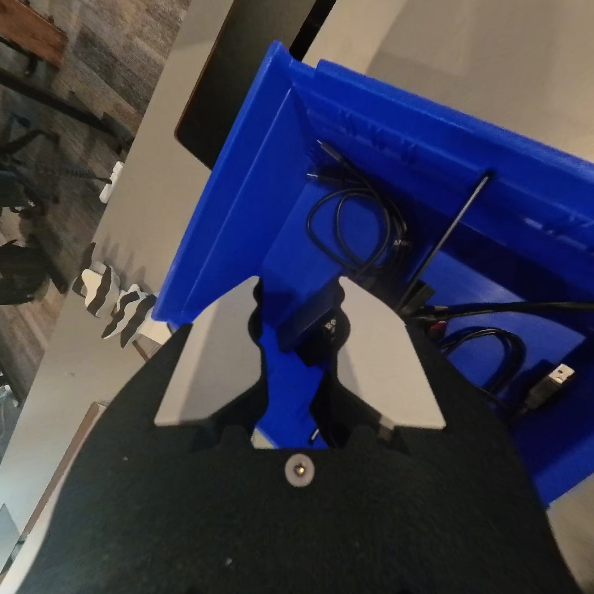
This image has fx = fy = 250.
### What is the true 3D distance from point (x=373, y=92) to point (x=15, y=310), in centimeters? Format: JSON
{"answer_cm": 303.7}

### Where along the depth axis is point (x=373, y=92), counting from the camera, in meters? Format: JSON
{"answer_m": 0.130}

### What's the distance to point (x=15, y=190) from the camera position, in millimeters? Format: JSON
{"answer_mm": 1564}

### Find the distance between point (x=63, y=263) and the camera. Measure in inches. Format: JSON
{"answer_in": 67.0}

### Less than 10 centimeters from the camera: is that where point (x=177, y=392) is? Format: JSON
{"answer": true}

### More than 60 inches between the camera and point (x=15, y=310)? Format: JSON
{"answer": true}

